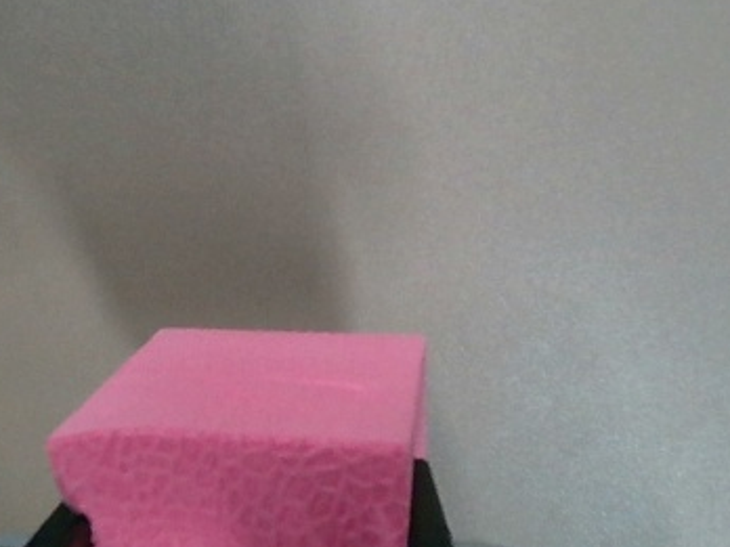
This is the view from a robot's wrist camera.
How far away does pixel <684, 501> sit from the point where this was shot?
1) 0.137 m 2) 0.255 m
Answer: 2
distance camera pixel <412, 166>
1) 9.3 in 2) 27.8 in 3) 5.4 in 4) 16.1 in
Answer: 1
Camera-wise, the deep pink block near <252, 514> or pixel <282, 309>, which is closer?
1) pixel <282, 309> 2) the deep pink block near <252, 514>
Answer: 2
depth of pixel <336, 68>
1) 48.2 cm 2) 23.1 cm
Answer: 2
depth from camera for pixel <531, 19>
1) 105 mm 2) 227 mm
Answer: 2
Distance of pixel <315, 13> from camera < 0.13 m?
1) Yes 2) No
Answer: 2
